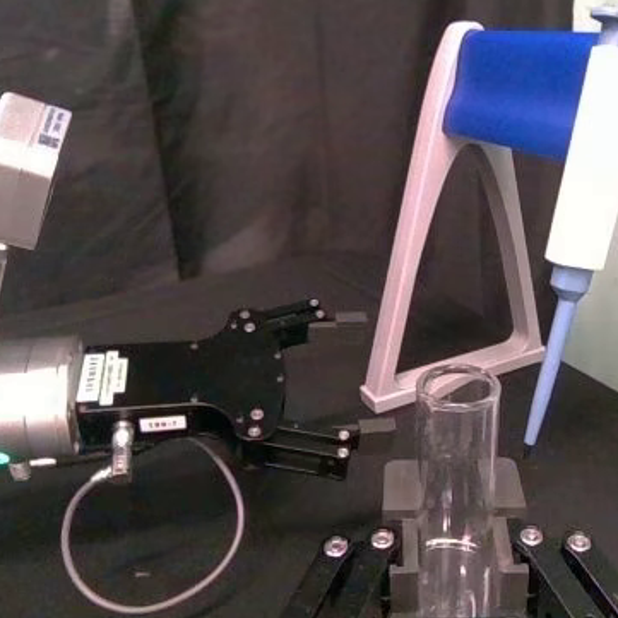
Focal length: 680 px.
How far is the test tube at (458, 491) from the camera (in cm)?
14.2
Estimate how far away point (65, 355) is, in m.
0.31
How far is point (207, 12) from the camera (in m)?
0.68
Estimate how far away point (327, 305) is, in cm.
68.9
